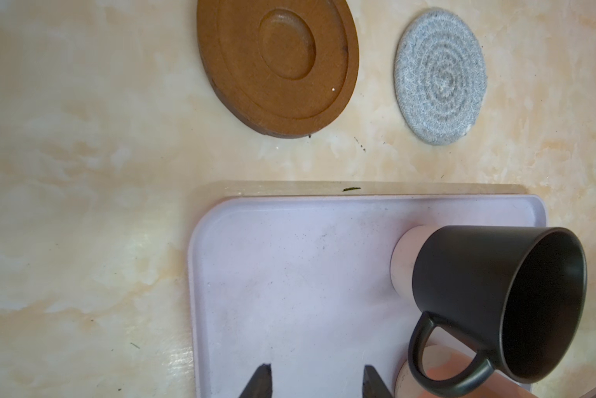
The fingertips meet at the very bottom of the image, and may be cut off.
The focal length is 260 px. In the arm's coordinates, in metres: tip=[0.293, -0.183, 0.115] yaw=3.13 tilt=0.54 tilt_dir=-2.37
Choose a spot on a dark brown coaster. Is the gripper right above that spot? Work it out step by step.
Dark brown coaster: at (279, 49)
Where the gripper would land: (257, 292)
Error right in the picture ≈ 0.017 m
Error up in the picture ≈ 0.154 m
Picture right, in the arm's axes = (cos(yaw), sin(yaw)) = (cos(3.13), sin(3.13)) = (-1.000, 0.012)
Picture up, in the arm's axes = (-sin(yaw), cos(yaw)) = (-0.012, -1.000)
Move = error right × picture right + error up × picture up = 0.017 × (-1.000, 0.012) + 0.154 × (-0.012, -1.000) = (-0.019, -0.154) m
Goal = tip + move = (0.293, -0.183) + (-0.019, -0.154) = (0.274, -0.337) m
Distance to move = √((-0.019)² + (-0.154)²) = 0.155 m
Lined up (within 0.02 m)? 0.155 ≥ 0.02, so no
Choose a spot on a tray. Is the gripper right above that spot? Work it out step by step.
Tray: at (297, 304)
Where the gripper would land: (257, 292)
Error right in the picture ≈ 0.030 m
Error up in the picture ≈ -0.014 m
Picture right, in the arm's axes = (cos(yaw), sin(yaw)) = (cos(3.13), sin(3.13)) = (-1.000, 0.012)
Picture up, in the arm's axes = (-sin(yaw), cos(yaw)) = (-0.012, -1.000)
Move = error right × picture right + error up × picture up = 0.030 × (-1.000, 0.012) + (-0.014) × (-0.012, -1.000) = (-0.030, 0.014) m
Goal = tip + move = (0.293, -0.183) + (-0.030, 0.014) = (0.263, -0.169) m
Distance to move = √((-0.030)² + 0.014²) = 0.033 m
Lined up (within 0.02 m)? 0.033 ≥ 0.02, so no
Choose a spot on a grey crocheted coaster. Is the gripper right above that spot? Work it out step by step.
Grey crocheted coaster: at (439, 63)
Where the gripper would land: (257, 292)
Error right in the picture ≈ 0.160 m
Error up in the picture ≈ 0.172 m
Picture right, in the arm's axes = (cos(yaw), sin(yaw)) = (cos(3.13), sin(3.13)) = (-1.000, 0.012)
Picture up, in the arm's axes = (-sin(yaw), cos(yaw)) = (-0.012, -1.000)
Move = error right × picture right + error up × picture up = 0.160 × (-1.000, 0.012) + 0.172 × (-0.012, -1.000) = (-0.162, -0.170) m
Goal = tip + move = (0.293, -0.183) + (-0.162, -0.170) = (0.131, -0.353) m
Distance to move = √((-0.162)² + (-0.170)²) = 0.235 m
Lined up (within 0.02 m)? 0.235 ≥ 0.02, so no
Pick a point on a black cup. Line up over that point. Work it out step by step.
Black cup: at (494, 284)
Where the gripper would land: (257, 292)
Error right in the picture ≈ 0.113 m
Error up in the picture ≈ 0.016 m
Picture right, in the arm's axes = (cos(yaw), sin(yaw)) = (cos(3.13), sin(3.13)) = (-1.000, 0.012)
Picture up, in the arm's axes = (-sin(yaw), cos(yaw)) = (-0.012, -1.000)
Move = error right × picture right + error up × picture up = 0.113 × (-1.000, 0.012) + 0.016 × (-0.012, -1.000) = (-0.113, -0.015) m
Goal = tip + move = (0.293, -0.183) + (-0.113, -0.015) = (0.180, -0.198) m
Distance to move = √((-0.113)² + (-0.015)²) = 0.114 m
Lined up before the move (within 0.02 m)? 0.114 ≥ 0.02, so no
